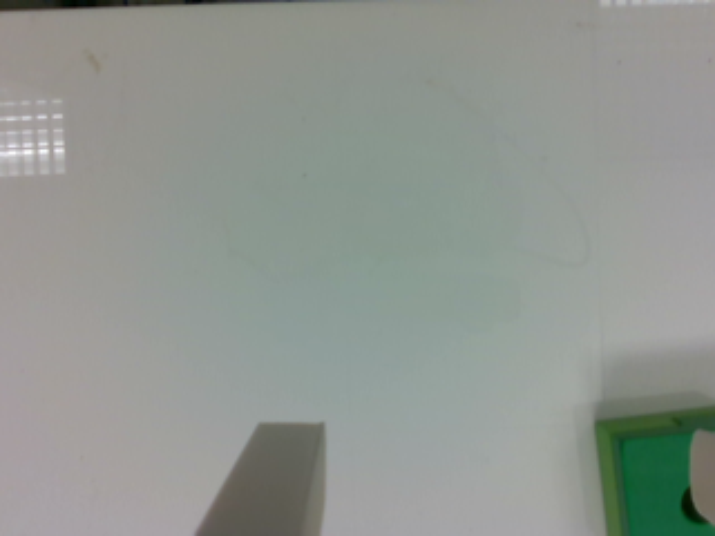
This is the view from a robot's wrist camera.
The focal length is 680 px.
distance from camera to the spot at pixel (25, 503):
30.3 centimeters
distance from camera to the spot at pixel (611, 269):
30.2 centimeters
distance from camera to the spot at pixel (144, 119):
29.9 centimeters
distance from camera to the spot at pixel (407, 132):
29.9 centimeters
distance from camera to the spot at pixel (474, 130):
29.9 centimeters
distance from camera to the spot at pixel (649, 115):
29.9 centimeters
the spot at pixel (633, 273) camera depth:
30.2 centimeters
